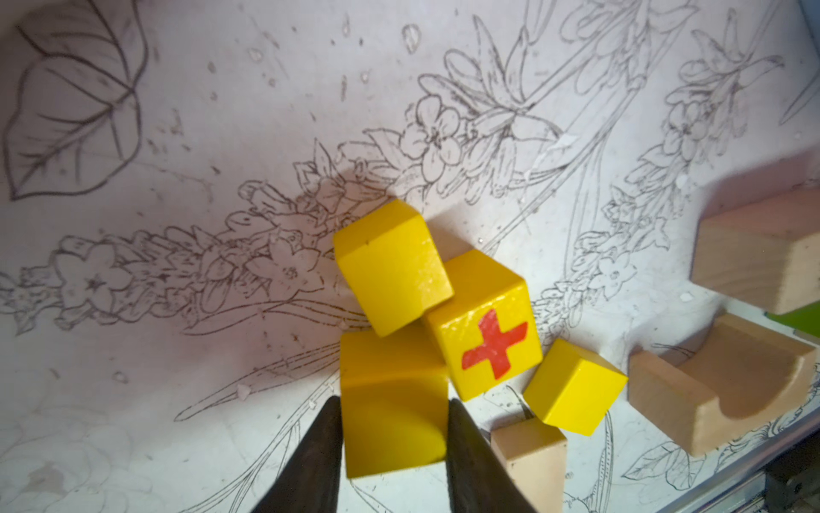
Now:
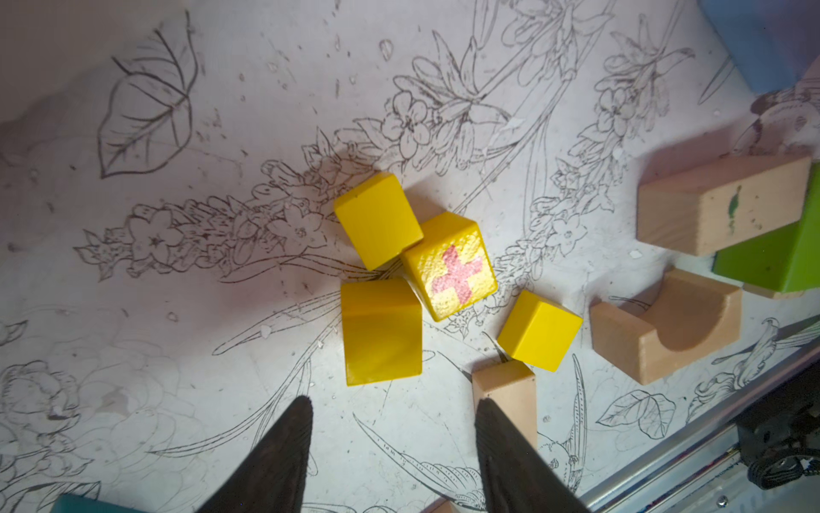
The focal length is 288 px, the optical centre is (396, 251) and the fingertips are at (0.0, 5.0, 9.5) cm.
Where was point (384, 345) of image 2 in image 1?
[396, 424]
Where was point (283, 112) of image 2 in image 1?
[270, 117]
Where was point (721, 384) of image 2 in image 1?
[756, 433]
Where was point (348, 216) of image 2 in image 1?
[354, 267]
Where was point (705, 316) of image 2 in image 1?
[767, 376]
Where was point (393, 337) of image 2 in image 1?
[407, 414]
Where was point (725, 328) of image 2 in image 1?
[793, 393]
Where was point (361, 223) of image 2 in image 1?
[372, 277]
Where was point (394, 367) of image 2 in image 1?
[407, 452]
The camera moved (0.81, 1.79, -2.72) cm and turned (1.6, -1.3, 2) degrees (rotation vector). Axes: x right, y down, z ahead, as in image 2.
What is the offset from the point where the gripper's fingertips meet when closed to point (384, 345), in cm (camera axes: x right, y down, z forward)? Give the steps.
In image 1: (396, 424)
Lens distortion: small
Corrected for the turn = (396, 424) rotated by (-1.6, 1.3, -2) degrees = (409, 435)
Parallax in y = 435 - 345 = 90 px
Pixels from centre = 435 - 251 = 184 px
Depth = (focal length * move down - pixels from centre * move ahead) / parallax = (288 * 1.79 - 184 * (-2.72)) / 90 = (515.52 - (-500.48)) / 90 = 1016 / 90 = 11.3 cm
Right of the camera ~ -0.5 cm
Down from the camera ~ 3.4 cm
Offset = (right, down, depth) - fingertips = (-0.5, 3.4, 11.3) - (0.0, 5.0, 9.5) = (-0.5, -1.6, 1.8) cm
Between the fingers? no
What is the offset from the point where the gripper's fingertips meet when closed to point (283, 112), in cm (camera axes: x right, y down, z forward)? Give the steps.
In image 1: (270, 117)
Lens distortion: small, but non-square pixels can throw off triangulation
Depth ~ 11.0 cm
Right of the camera ~ -4.3 cm
Down from the camera ~ -5.0 cm
Offset = (right, down, depth) - fingertips = (-4.3, -5.0, 11.0) - (0.0, 5.0, 9.5) = (-4.3, -10.0, 1.5) cm
Between the fingers? no
